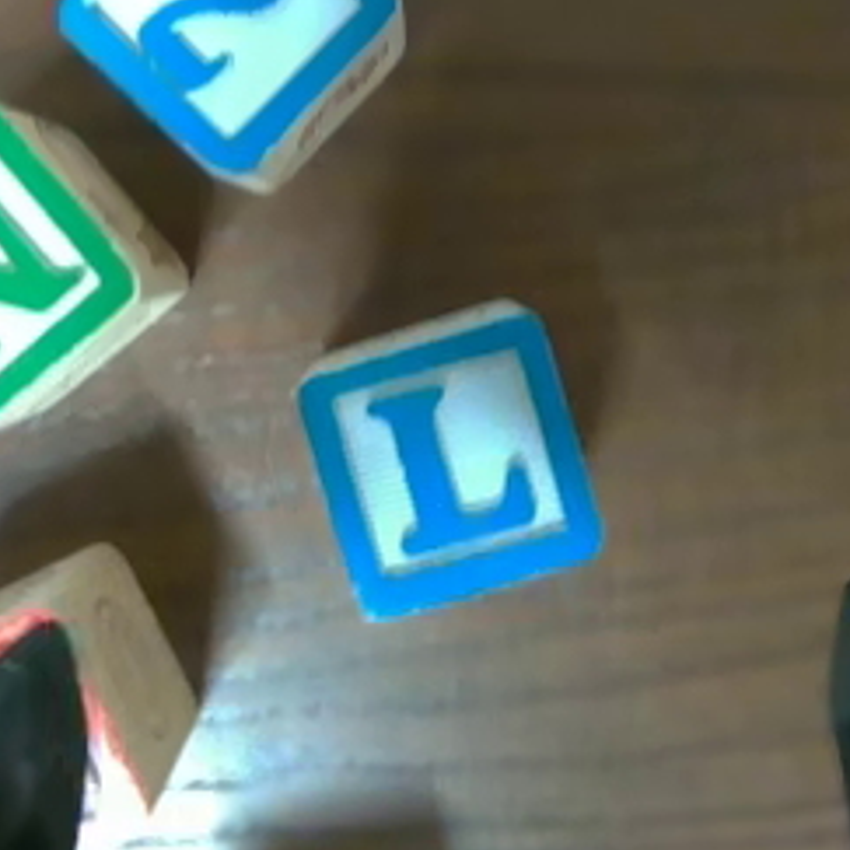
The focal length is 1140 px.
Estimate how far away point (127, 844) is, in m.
0.165
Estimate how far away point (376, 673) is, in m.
0.165
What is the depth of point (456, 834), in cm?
16.6
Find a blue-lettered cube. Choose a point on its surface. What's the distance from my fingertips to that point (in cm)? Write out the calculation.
Where the fingertips would meet: pixel (423, 705), depth: about 9.5 cm
Blue-lettered cube: pixel (442, 431), depth: about 13.3 cm
Forward = object depth - fingertip depth = 13.3 - 9.5 = 3.8 cm
Right of the fingertips: about 0.2 cm
Down from the fingertips: about -1.8 cm
Distance = sqrt(forward^2 + right^2 + down^2) = sqrt(3.8^2 + 0.2^2 + (-1.8)^2) = 4.2 cm
